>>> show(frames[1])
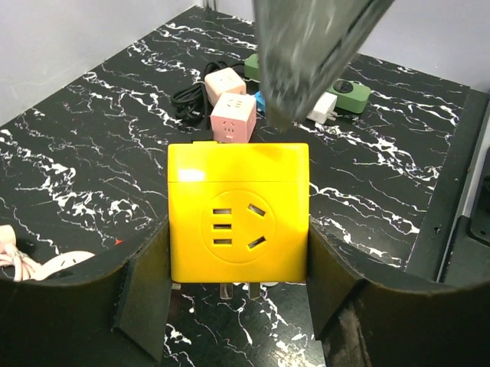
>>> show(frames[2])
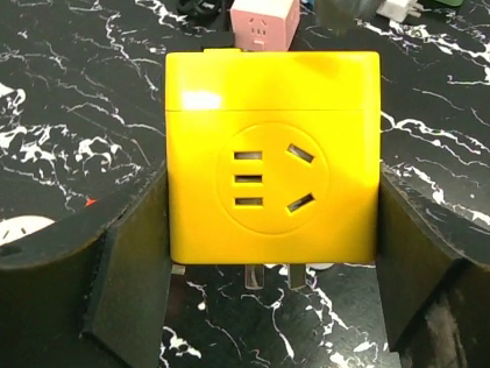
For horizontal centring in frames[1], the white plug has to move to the left.
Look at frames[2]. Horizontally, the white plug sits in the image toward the right.
